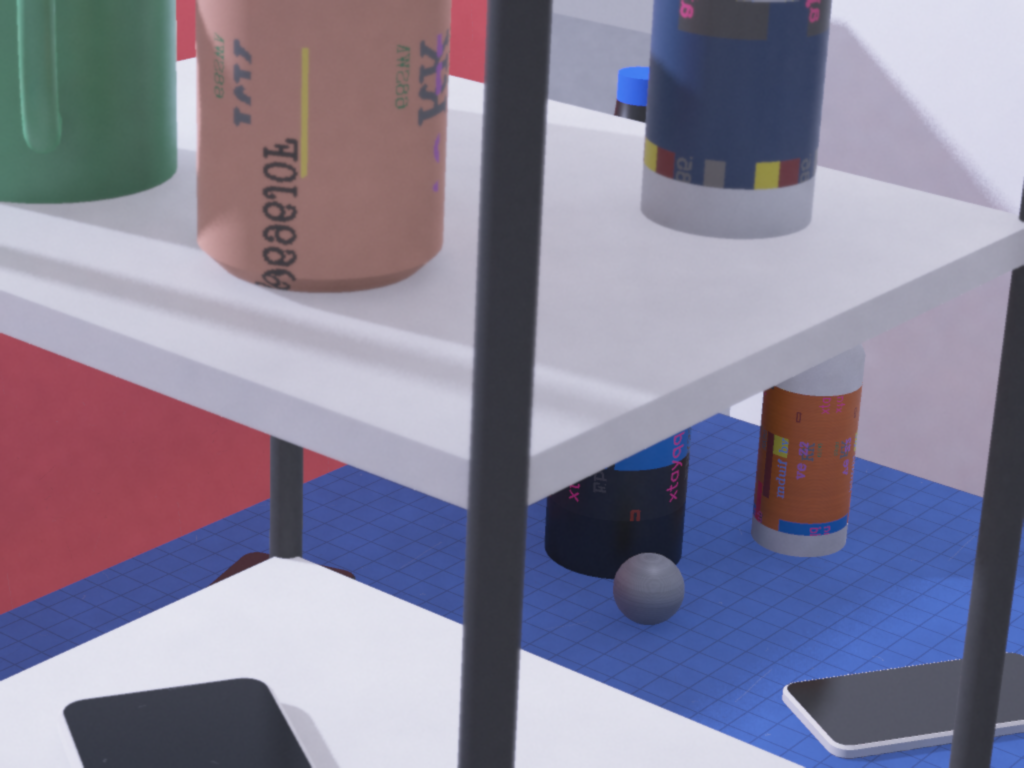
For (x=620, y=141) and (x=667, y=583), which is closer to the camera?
(x=620, y=141)

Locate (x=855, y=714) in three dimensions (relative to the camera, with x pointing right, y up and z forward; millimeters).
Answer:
(190, -183, 1311)

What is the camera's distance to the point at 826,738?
128.8cm

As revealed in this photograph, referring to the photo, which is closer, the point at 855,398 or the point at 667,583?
the point at 667,583

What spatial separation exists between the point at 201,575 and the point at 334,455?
91.6cm

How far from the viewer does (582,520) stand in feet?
4.808

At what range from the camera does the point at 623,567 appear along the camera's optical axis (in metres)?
1.409

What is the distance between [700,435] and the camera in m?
1.695

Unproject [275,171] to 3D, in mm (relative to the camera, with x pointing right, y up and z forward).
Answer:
(-61, 55, 610)

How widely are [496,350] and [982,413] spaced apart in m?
1.432

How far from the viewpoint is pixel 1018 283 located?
0.719m

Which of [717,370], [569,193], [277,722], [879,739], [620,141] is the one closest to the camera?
[717,370]

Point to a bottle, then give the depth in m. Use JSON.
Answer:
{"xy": [808, 458], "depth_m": 1.490}

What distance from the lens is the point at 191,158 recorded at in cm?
73.8

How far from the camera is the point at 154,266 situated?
64.2 cm

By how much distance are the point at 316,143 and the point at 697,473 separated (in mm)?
1048

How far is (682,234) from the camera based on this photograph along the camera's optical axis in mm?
688

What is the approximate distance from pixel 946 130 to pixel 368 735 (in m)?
1.122
